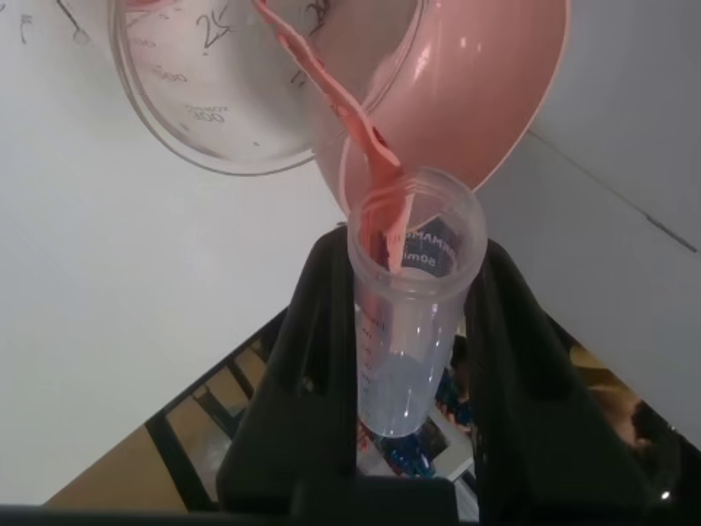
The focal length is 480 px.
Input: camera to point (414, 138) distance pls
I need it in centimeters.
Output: Its depth is about 30.3cm.
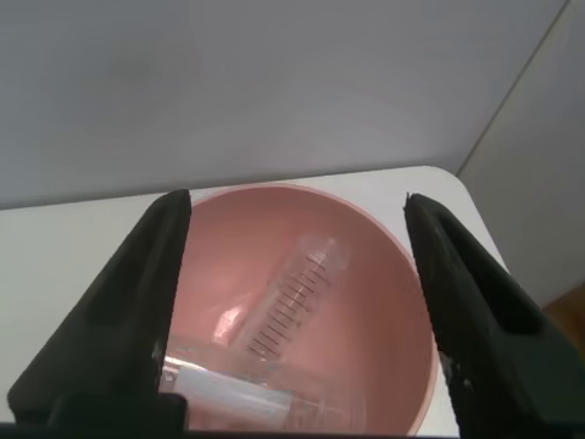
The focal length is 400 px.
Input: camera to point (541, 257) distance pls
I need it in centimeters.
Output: Its depth is about 58.3cm.
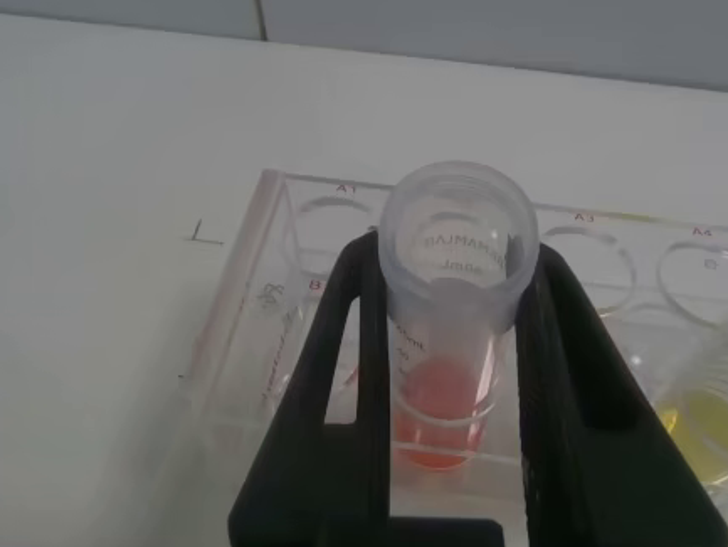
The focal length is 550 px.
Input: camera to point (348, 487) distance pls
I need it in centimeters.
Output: Its depth is about 7.4cm.
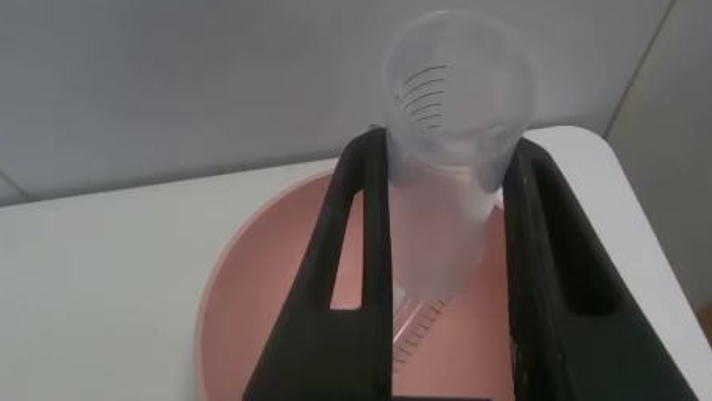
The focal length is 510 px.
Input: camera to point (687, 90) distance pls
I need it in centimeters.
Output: Its depth is about 33.2cm.
